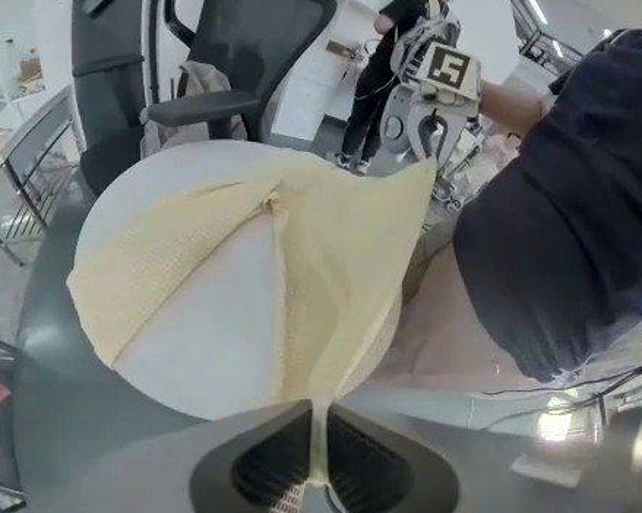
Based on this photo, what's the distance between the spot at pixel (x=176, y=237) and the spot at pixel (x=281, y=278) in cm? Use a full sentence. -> The real-world distance between the spot at pixel (x=176, y=237) and the spot at pixel (x=281, y=278) is approximately 14.1 cm.
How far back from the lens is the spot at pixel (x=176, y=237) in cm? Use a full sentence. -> The range from the camera to the spot at pixel (x=176, y=237) is 24.3 cm.
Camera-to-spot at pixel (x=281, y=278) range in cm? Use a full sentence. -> Relative to the camera, the spot at pixel (x=281, y=278) sits at a depth of 27.0 cm.
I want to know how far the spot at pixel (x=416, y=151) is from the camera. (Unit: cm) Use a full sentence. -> Relative to the camera, the spot at pixel (x=416, y=151) sits at a depth of 34.4 cm.
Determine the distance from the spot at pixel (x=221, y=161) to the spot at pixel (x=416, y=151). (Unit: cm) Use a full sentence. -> The straight-line distance between the spot at pixel (x=221, y=161) and the spot at pixel (x=416, y=151) is 33.1 cm.
